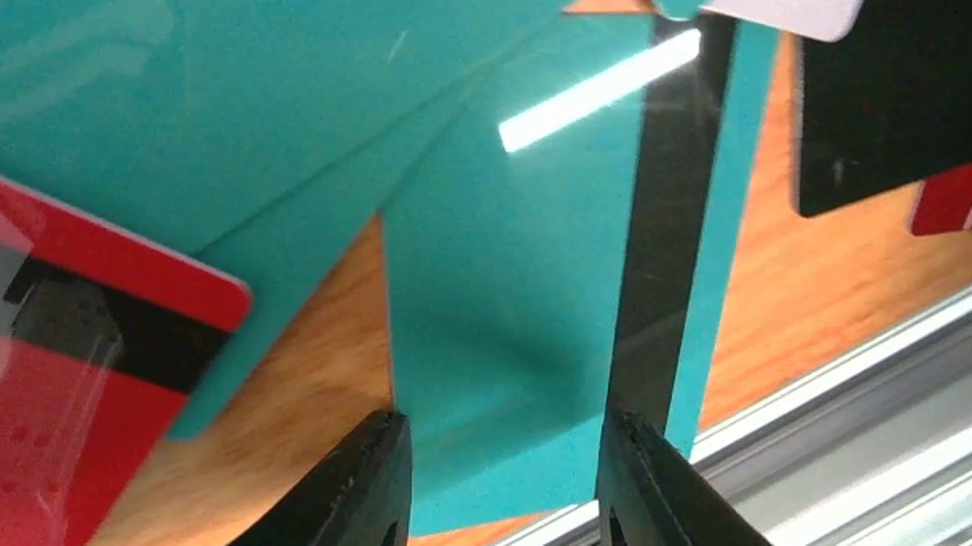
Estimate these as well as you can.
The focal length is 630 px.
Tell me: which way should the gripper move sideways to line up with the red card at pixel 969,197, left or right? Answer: right
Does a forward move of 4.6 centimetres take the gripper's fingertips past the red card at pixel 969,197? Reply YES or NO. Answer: YES.
